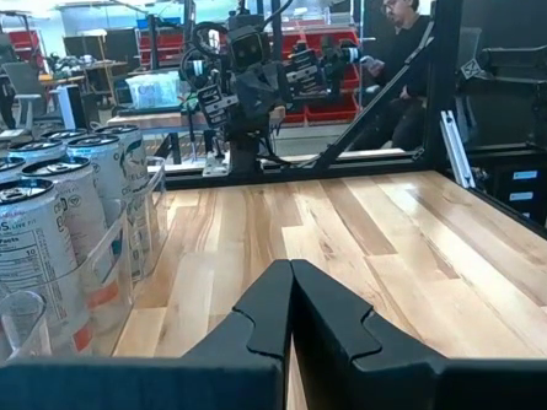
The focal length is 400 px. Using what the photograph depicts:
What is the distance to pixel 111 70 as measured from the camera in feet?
11.28

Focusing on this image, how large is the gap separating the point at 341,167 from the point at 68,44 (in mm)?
3647

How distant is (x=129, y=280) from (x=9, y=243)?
156mm

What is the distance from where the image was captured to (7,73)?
3342 millimetres

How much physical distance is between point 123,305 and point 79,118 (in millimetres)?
1296

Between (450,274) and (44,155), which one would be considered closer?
(44,155)

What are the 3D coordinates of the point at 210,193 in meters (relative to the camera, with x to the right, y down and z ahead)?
(-0.116, -0.021, 0.728)

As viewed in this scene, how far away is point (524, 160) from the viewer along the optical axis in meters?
0.78

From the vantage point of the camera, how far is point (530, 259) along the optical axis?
17.93 inches

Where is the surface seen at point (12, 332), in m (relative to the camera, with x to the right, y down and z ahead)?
(-0.179, 0.087, 0.263)

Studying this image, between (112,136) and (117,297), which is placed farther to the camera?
(112,136)

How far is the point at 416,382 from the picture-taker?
4.1cm

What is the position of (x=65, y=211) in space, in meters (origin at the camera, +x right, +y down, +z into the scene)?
(-0.165, 0.005, 0.308)

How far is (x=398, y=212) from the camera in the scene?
597mm

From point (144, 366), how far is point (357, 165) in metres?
0.77

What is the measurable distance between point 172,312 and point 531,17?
243.5cm

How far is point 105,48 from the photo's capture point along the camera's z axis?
353.4cm

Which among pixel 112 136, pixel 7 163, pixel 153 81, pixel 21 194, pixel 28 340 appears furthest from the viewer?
pixel 153 81

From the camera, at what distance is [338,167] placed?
30.22 inches

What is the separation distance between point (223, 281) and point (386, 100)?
475 mm

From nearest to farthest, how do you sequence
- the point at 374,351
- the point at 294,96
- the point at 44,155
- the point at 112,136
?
the point at 374,351, the point at 44,155, the point at 112,136, the point at 294,96

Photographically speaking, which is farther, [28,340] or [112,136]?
[112,136]

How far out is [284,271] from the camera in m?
0.10
